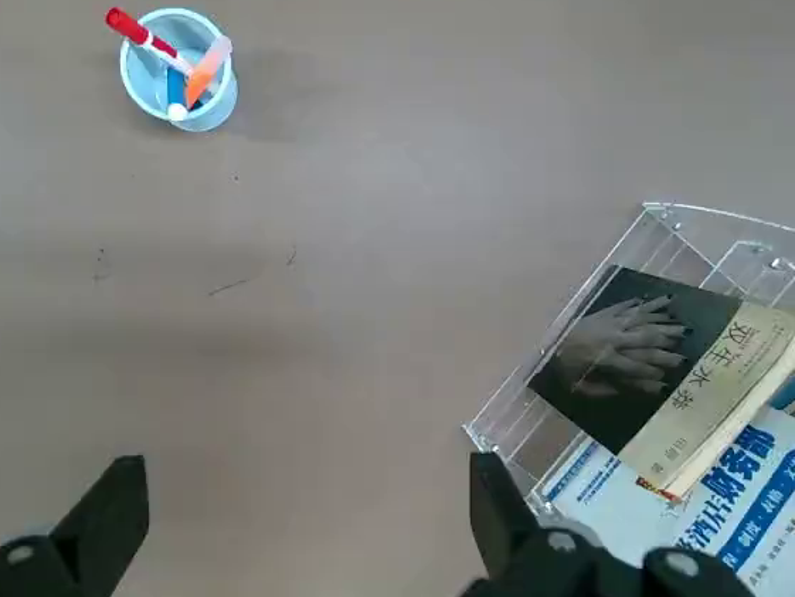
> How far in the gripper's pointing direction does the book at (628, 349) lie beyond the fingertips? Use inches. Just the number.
13.5
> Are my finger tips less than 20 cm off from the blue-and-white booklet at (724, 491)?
no
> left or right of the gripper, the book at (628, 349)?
right
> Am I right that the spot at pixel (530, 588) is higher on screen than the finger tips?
no
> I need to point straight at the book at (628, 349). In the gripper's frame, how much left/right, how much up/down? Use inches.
right 10.6; down 2.5
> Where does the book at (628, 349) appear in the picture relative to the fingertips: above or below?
above
